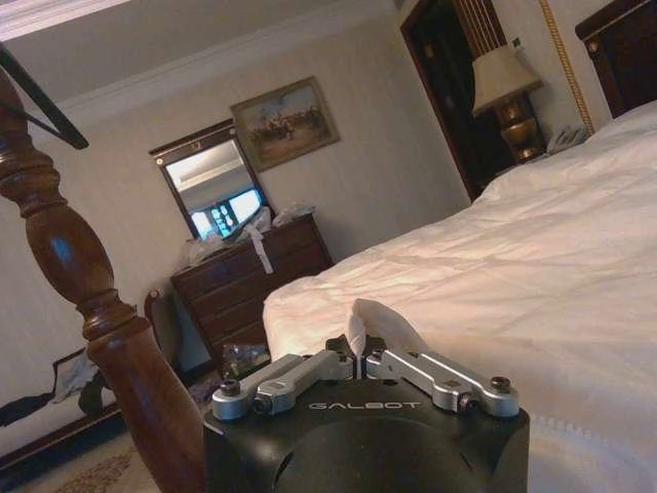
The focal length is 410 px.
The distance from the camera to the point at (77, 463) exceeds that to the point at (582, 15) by 0.54 metres.
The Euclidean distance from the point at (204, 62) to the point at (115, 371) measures 3.49 metres.
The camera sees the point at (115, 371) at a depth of 0.55 metres.
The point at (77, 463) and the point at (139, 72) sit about 2.94 metres from each other.
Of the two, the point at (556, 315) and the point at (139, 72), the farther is the point at (139, 72).
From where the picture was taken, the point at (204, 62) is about 3.44 metres away.
